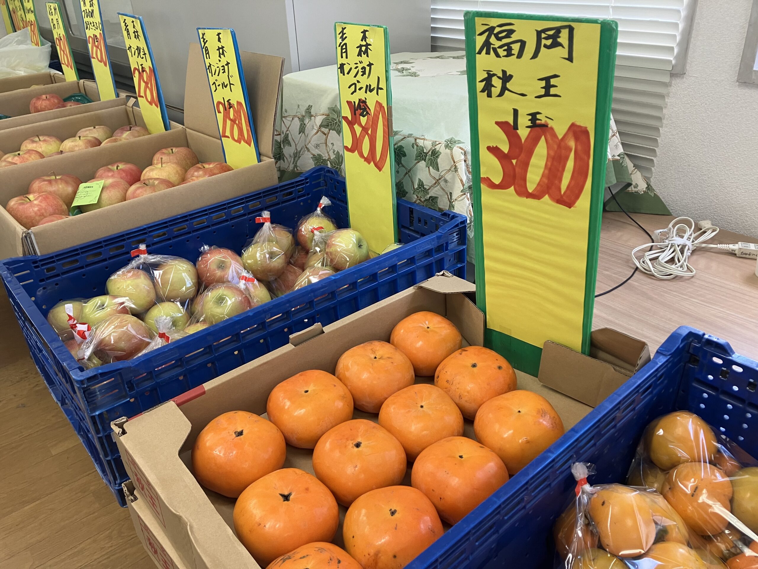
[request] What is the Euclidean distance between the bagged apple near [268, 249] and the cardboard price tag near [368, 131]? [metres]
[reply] 0.231 m
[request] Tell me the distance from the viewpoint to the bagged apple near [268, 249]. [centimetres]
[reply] 119.0 cm
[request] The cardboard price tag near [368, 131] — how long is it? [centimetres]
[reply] 31.4 cm
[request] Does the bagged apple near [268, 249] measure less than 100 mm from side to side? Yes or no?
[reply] yes
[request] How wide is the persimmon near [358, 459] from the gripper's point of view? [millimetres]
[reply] 93 mm
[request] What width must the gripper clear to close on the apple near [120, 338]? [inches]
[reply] 3.0 in
